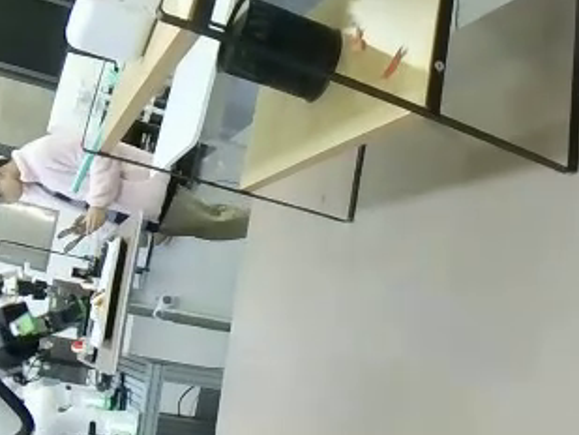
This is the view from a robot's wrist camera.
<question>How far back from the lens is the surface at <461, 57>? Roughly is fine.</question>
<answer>Around 75 centimeters.</answer>
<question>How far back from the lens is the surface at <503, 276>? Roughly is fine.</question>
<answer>Around 59 centimeters.</answer>
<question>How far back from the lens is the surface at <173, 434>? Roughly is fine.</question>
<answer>Around 249 centimeters.</answer>
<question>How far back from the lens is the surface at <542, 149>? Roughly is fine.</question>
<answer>Around 58 centimeters.</answer>
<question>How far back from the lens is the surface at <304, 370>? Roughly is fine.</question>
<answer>Around 92 centimeters.</answer>
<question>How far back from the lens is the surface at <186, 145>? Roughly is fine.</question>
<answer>Around 200 centimeters.</answer>
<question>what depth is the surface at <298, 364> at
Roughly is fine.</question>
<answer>Around 95 centimeters.</answer>
